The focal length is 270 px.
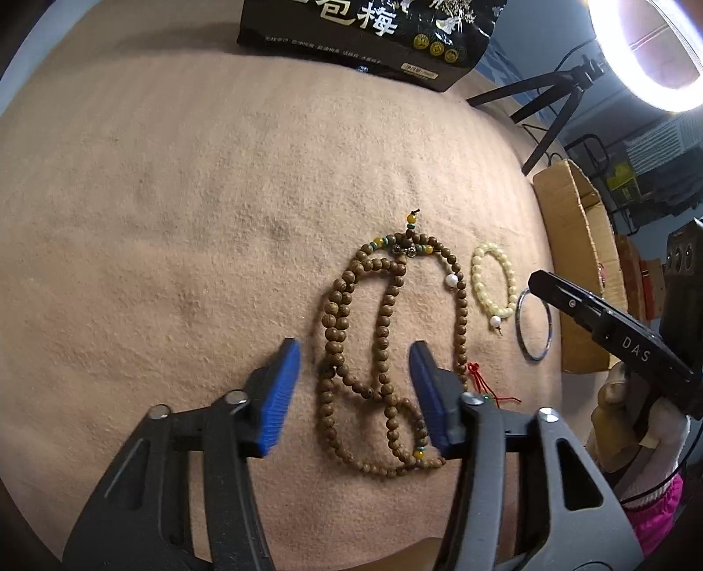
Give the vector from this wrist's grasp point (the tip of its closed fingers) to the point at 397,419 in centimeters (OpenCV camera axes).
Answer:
(2.6, 4.6, 0.6)

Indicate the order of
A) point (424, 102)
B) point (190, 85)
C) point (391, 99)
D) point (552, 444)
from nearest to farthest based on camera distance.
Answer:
point (552, 444)
point (190, 85)
point (391, 99)
point (424, 102)

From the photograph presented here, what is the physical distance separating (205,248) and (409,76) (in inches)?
10.09

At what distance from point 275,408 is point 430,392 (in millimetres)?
51

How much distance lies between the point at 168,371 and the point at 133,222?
79 millimetres

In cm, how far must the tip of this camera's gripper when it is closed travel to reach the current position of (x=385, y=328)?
2.5

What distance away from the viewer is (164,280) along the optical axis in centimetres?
10.8

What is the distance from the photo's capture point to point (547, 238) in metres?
0.262

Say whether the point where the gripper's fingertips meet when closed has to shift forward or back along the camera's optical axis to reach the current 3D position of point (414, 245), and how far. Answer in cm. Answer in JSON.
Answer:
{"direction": "forward", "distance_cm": 3.7}

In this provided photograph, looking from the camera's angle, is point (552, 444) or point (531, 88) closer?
point (552, 444)

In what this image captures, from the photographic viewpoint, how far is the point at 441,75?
0.220 m

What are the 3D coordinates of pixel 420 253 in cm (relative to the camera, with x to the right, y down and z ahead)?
(4.4, -1.5, 17.2)

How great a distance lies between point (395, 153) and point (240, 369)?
0.176m

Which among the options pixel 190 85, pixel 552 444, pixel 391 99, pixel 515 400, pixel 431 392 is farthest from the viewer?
pixel 391 99

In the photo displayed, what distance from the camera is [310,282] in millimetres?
139

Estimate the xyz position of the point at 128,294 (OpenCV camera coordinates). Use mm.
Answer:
(-109, 9, 99)

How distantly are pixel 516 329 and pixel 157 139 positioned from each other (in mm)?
301

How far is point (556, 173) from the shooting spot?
0.246 m

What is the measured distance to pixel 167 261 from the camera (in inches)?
4.36

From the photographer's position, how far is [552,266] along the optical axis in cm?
25.2

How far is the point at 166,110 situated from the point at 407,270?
0.640 ft

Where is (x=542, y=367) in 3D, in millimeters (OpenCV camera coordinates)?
(186, 89, 206)

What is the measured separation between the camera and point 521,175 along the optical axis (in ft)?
0.910

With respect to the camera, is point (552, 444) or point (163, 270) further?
point (163, 270)

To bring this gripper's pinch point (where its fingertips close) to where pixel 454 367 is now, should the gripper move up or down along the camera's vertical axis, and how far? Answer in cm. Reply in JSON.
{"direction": "down", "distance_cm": 2.5}

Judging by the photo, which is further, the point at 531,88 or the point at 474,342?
the point at 531,88

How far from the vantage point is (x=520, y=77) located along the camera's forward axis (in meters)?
0.594
